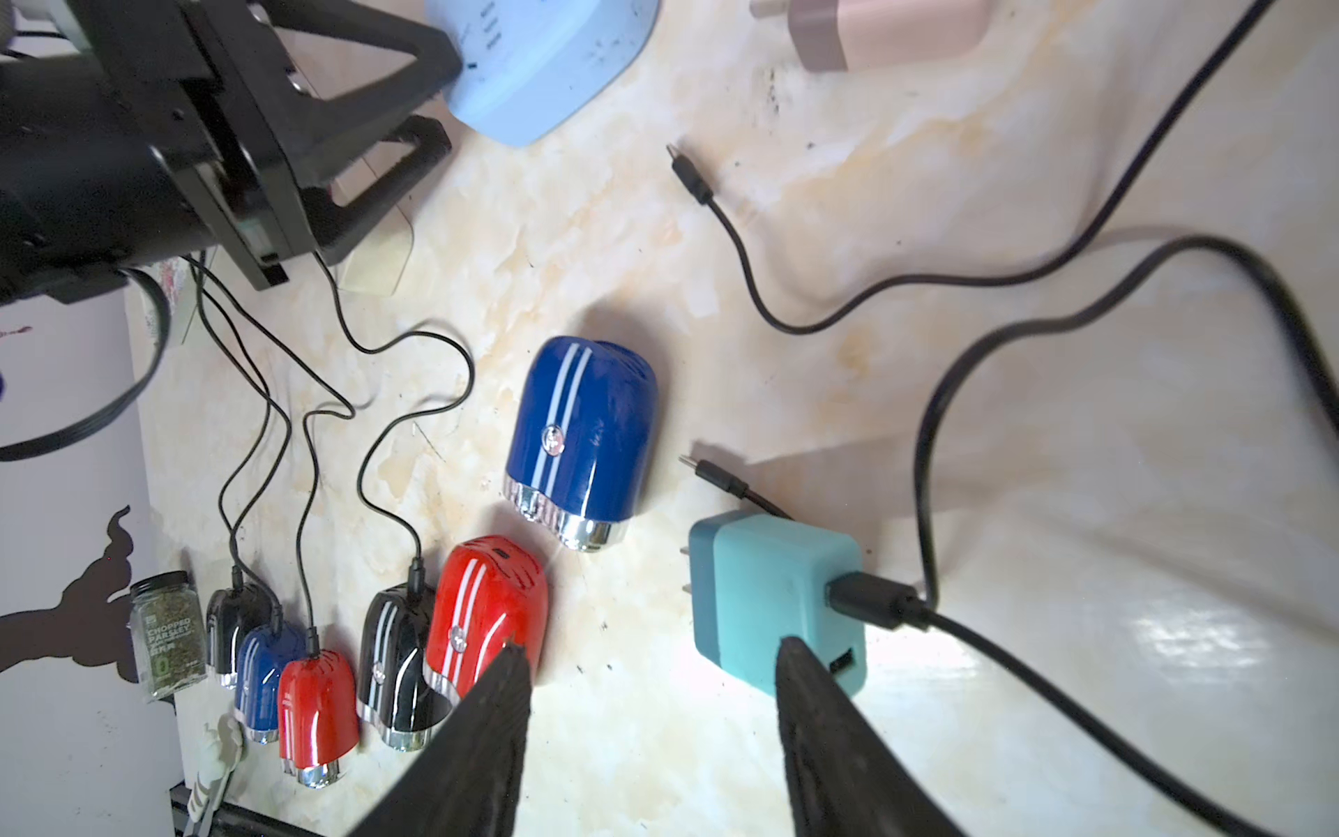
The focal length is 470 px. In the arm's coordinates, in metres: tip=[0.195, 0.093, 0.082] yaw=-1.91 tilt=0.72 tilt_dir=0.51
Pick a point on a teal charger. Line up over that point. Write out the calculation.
Teal charger: at (775, 593)
Going straight down, the gripper lands at: (746, 591)
Offset right in the image ≈ 0.008 m
Offset up in the image ≈ 0.001 m
Image right, in the arm's axes = (cos(yaw), sin(yaw)) = (cos(-1.91), sin(-1.91)) = (-0.333, -0.943)
Image up, in the arm's axes = (-sin(yaw), cos(yaw)) = (0.943, -0.333)
Move = offset right * image right + offset up * image up = 0.008 * (-0.333, -0.943) + 0.001 * (0.943, -0.333) = (-0.002, -0.008) m
New position = tip + move = (0.195, 0.093) + (-0.002, -0.008) = (0.193, 0.085) m
Distance to move = sqrt((-0.002)^2 + (-0.008)^2) = 0.008 m
Lined up before moving (within 0.02 m)? 0.008 < 0.02, so yes
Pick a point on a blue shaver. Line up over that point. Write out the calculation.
Blue shaver: at (590, 434)
Going straight down, the gripper lands at: (746, 591)
Offset right in the image ≈ -0.056 m
Offset up in the image ≈ 0.039 m
Image right, in the arm's axes = (cos(yaw), sin(yaw)) = (cos(-1.91), sin(-1.91)) = (-0.333, -0.943)
Image up, in the arm's axes = (-sin(yaw), cos(yaw)) = (0.943, -0.333)
Move = offset right * image right + offset up * image up = -0.056 * (-0.333, -0.943) + 0.039 * (0.943, -0.333) = (0.055, 0.040) m
New position = tip + move = (0.195, 0.093) + (0.055, 0.040) = (0.250, 0.133) m
Distance to move = sqrt(0.055^2 + 0.040^2) = 0.068 m
Lined up before moving (within 0.02 m)? 0.068 >= 0.02, so no
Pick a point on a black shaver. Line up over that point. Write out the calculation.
Black shaver: at (395, 653)
Going straight down, the gripper lands at: (746, 591)
Offset right in the image ≈ -0.184 m
Offset up in the image ≈ -0.069 m
Image right, in the arm's axes = (cos(yaw), sin(yaw)) = (cos(-1.91), sin(-1.91)) = (-0.333, -0.943)
Image up, in the arm's axes = (-sin(yaw), cos(yaw)) = (0.943, -0.333)
Move = offset right * image right + offset up * image up = -0.184 * (-0.333, -0.943) + (-0.069) * (0.943, -0.333) = (-0.004, 0.196) m
New position = tip + move = (0.195, 0.093) + (-0.004, 0.196) = (0.191, 0.289) m
Distance to move = sqrt((-0.004)^2 + 0.196^2) = 0.196 m
Lined up before moving (within 0.02 m)? 0.196 >= 0.02, so no
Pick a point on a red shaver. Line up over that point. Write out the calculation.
Red shaver: at (485, 609)
Going straight down, the gripper lands at: (746, 591)
Offset right in the image ≈ -0.115 m
Offset up in the image ≈ -0.032 m
Image right, in the arm's axes = (cos(yaw), sin(yaw)) = (cos(-1.91), sin(-1.91)) = (-0.333, -0.943)
Image up, in the arm's axes = (-sin(yaw), cos(yaw)) = (0.943, -0.333)
Move = offset right * image right + offset up * image up = -0.115 * (-0.333, -0.943) + (-0.032) * (0.943, -0.333) = (0.008, 0.119) m
New position = tip + move = (0.195, 0.093) + (0.008, 0.119) = (0.203, 0.212) m
Distance to move = sqrt(0.008^2 + 0.119^2) = 0.119 m
Lined up before moving (within 0.02 m)? 0.119 >= 0.02, so no
